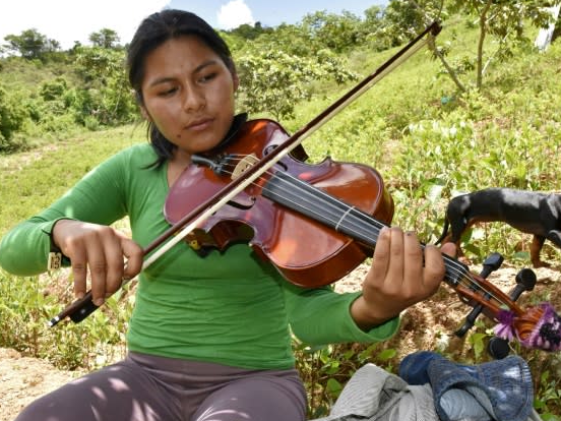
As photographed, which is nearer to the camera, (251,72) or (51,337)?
(51,337)

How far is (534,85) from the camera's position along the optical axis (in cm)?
639

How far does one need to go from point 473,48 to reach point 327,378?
12.1m

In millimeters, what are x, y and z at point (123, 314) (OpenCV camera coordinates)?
(-898, 599, 3268)

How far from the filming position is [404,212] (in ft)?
9.45

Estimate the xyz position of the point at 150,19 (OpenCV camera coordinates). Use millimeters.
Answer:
(-362, -535, 1614)

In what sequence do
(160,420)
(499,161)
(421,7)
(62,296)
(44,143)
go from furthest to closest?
(44,143) → (421,7) → (62,296) → (499,161) → (160,420)

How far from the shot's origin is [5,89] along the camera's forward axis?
30.3 m

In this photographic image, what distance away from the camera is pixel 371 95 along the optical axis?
1059 centimetres

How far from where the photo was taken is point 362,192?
1440 millimetres

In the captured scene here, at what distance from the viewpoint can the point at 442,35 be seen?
15.9 meters

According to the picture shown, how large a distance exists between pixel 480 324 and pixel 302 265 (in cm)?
102

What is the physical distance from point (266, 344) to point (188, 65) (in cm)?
81

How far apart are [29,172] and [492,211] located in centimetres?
2231

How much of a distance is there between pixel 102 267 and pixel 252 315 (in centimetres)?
49

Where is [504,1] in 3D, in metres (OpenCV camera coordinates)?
(2.72, -2.53, 6.74)

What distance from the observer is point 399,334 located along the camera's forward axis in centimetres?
232

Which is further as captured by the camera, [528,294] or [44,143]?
[44,143]

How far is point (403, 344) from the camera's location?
2.28 metres

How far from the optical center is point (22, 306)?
3563 millimetres

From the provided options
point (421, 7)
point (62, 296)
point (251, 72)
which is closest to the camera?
point (62, 296)

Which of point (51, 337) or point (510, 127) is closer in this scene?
point (51, 337)

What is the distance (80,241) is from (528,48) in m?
8.40
